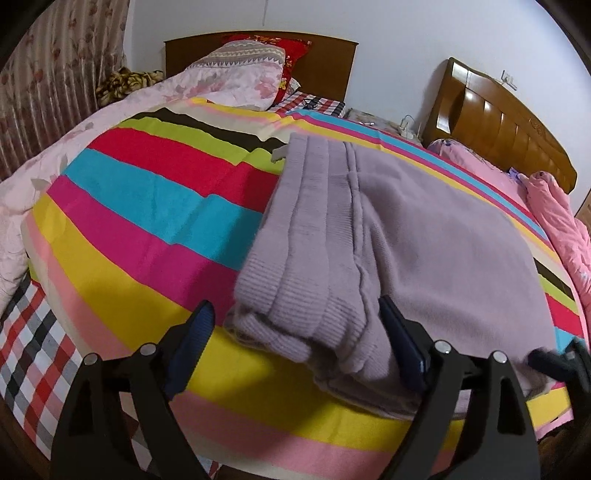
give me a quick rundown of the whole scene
A bedroom with two wooden headboards against a pale wall and a patterned curtain on the left. A brightly striped cloth is spread out in the foreground with a purple-grey garment lying on it. Black gripper fingers come in from the bottom edge.

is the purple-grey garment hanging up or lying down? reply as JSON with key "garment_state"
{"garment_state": "lying down"}

Is the point at 222,81 in excess of 70 inches from the lens? Yes or no?
no

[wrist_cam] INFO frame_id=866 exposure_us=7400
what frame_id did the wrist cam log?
The logged frame_id is 866.

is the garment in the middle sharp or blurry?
reasonably sharp

Compared with the striped bedspread at 148,207, is the lilac knit pants at 399,236 farther from the camera? Yes or no?
no

